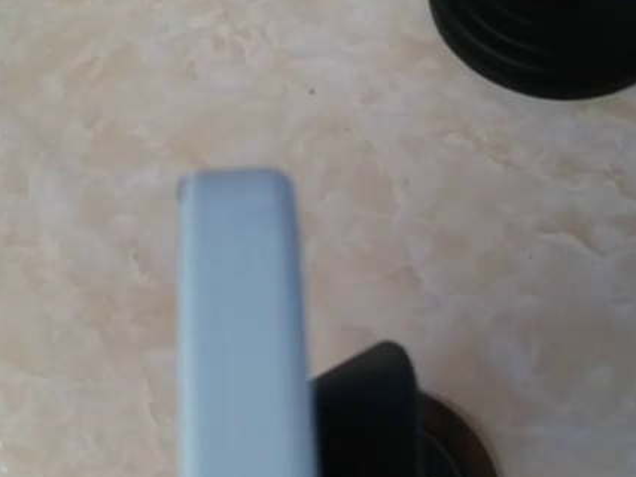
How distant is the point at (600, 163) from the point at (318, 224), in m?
0.115 meters.
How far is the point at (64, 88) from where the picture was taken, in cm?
35.4 centimeters.
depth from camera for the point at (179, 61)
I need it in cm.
34.5 centimeters.
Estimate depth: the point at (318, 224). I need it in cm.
30.6 centimeters.
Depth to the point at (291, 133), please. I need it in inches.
12.7 inches.
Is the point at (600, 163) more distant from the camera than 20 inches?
No.
